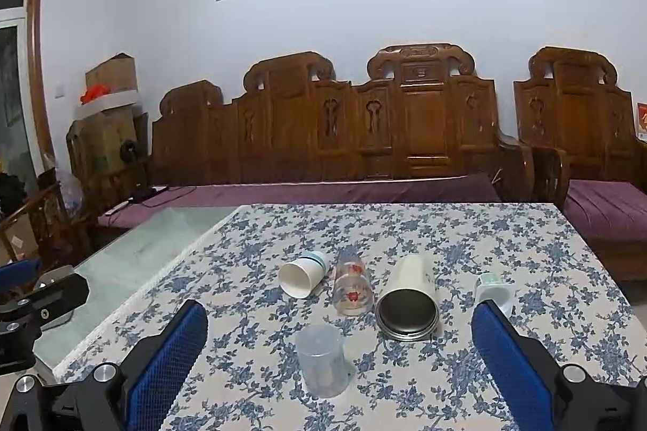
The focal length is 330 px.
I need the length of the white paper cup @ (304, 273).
Probably 10.1 centimeters.
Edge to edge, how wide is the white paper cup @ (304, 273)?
Close to 6.1 centimeters.
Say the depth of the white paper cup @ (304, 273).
Roughly 56.1 centimeters.
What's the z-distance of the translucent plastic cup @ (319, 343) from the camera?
Roughly 35.9 centimeters.
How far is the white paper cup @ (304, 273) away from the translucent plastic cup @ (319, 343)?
Roughly 21.0 centimeters in a straight line.
